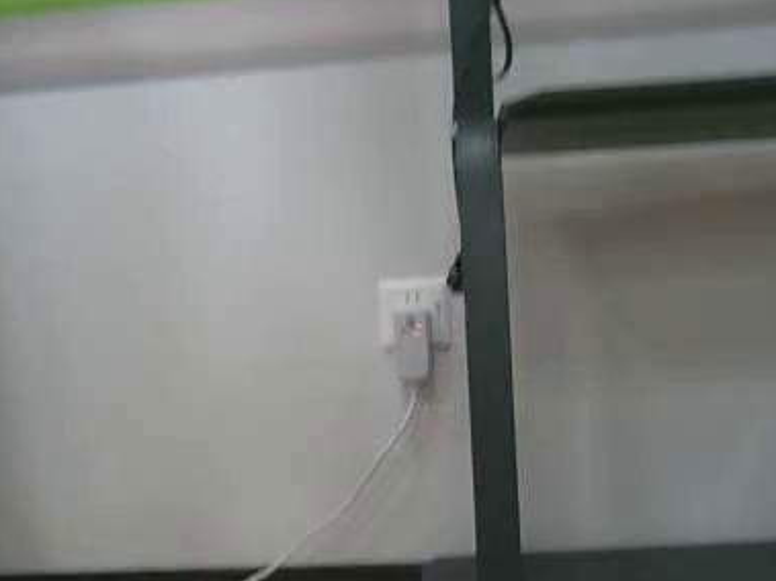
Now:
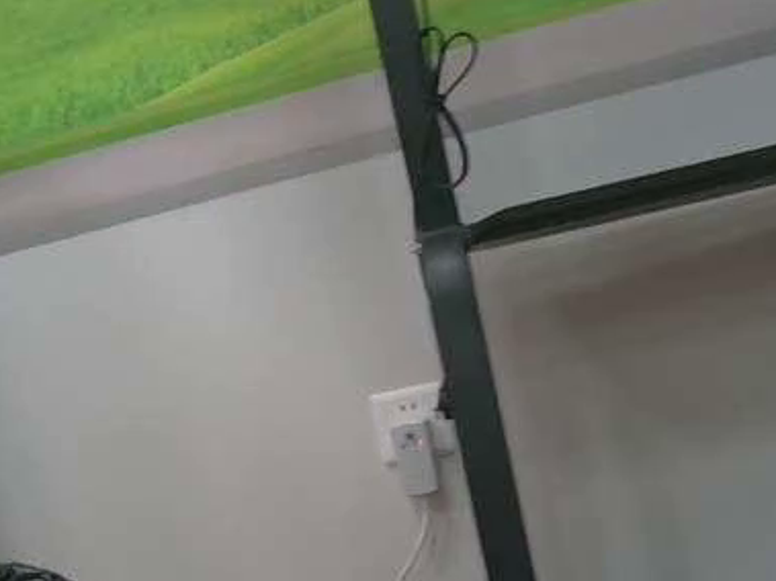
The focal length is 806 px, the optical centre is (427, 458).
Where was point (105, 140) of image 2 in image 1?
out of view
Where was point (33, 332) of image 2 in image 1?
[68, 171]
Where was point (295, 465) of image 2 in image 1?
[299, 337]
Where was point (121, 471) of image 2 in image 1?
[132, 319]
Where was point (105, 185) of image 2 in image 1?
[161, 39]
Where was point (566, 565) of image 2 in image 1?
[533, 469]
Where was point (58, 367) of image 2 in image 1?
[87, 208]
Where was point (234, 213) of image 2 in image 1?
[279, 87]
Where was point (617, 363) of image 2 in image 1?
[610, 286]
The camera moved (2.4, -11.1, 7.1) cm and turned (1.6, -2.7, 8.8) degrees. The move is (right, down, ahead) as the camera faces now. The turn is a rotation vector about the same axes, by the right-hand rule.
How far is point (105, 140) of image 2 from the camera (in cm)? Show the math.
Same point in image 1: out of view, so can't triangulate
Depth by eye ≈ 90.1 cm
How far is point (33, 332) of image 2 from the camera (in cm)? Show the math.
Same point in image 1: (68, 171)
Lens distortion: small
Corrected for the turn = (68, 171) rotated by (-1.6, 2.7, -8.8) degrees = (79, 255)
Parallax in y = 255 - 332 = -77 px
Pixels from centre = 255 - 458 = -203 px
Depth = (focal length * move down - pixels from centre * move ahead) / parallax = (806 * (-11.1) - (-203) * 7.1) / (-77) = (-8946.6 - (-1441.3)) / (-77) = -7505.3 / (-77) = 97.5 cm
